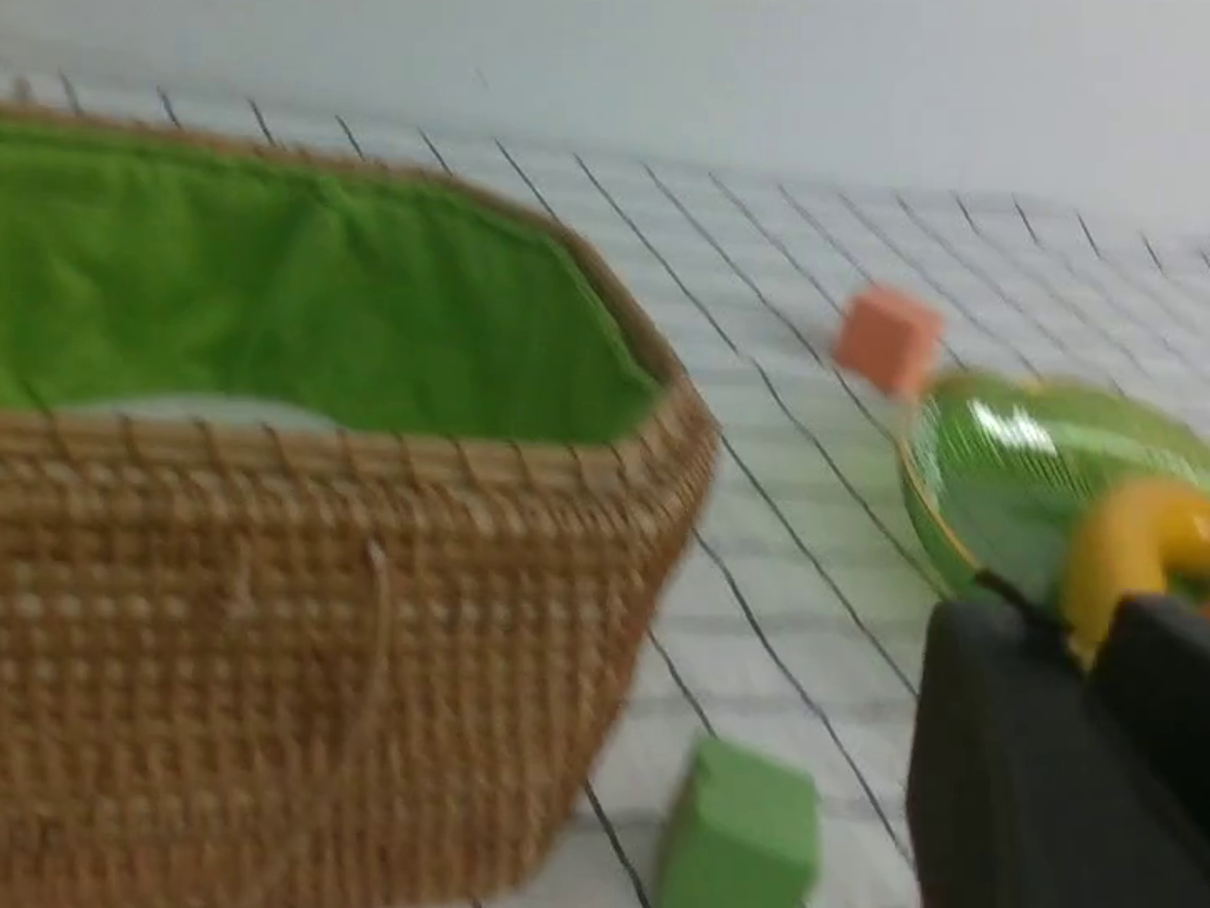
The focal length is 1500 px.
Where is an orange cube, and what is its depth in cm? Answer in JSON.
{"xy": [887, 347], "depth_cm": 71.6}
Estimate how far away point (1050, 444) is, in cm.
68.1
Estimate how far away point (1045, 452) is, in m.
0.677
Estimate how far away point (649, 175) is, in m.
0.902
